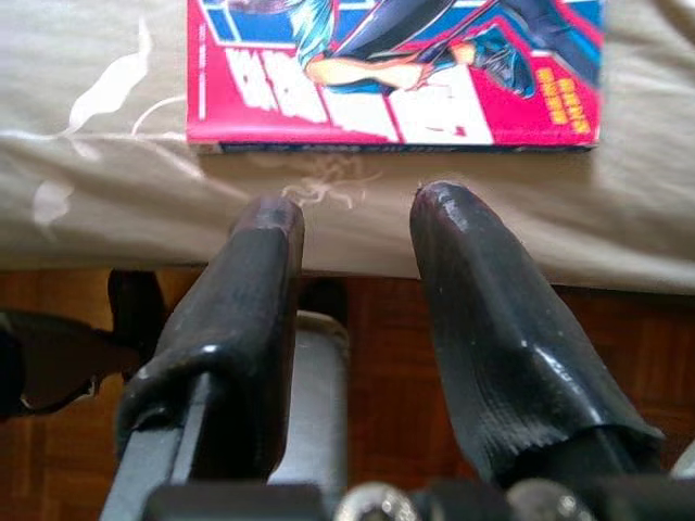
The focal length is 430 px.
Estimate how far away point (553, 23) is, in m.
0.216
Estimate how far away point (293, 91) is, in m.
0.226
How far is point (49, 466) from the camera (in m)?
0.850
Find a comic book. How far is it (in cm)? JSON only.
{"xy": [290, 75], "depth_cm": 22.6}
